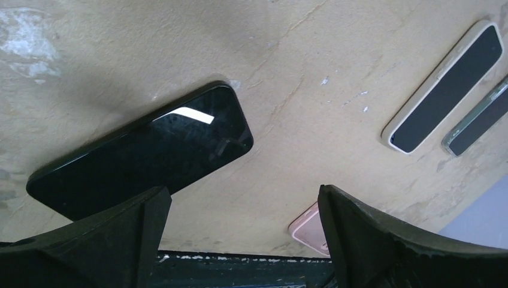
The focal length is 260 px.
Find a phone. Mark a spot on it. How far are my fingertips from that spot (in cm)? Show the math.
Where the fingertips would meet: pixel (244, 190), depth ≈ 14.8 cm
Phone: pixel (184, 140), depth ≈ 18.6 cm
Forward = object depth - fingertip depth = 18.6 - 14.8 = 3.8 cm
Right of the fingertips ≈ -4.5 cm
Down from the fingertips ≈ -2.9 cm
Straight-line distance = √(forward² + right² + down²) = √(3.8² + (-4.5)² + (-2.9)²) = 6.6 cm
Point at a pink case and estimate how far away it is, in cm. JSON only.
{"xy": [305, 228], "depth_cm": 36.0}
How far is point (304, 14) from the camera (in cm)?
17.6
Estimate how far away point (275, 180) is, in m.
0.27
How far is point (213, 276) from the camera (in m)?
0.33
